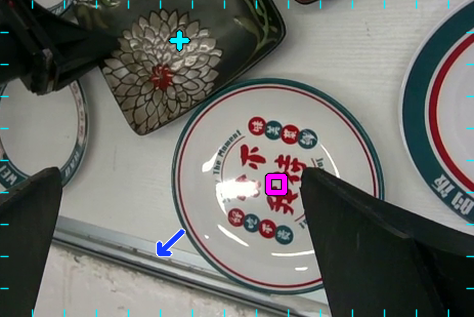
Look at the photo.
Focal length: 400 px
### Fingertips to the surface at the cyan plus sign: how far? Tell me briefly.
About 28.5 cm.

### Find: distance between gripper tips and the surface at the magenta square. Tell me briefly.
That's about 25.4 cm.

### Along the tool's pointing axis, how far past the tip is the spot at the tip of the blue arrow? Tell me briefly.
About 10.2 cm along the axis.

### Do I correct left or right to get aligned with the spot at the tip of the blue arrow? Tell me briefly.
Looks like left.

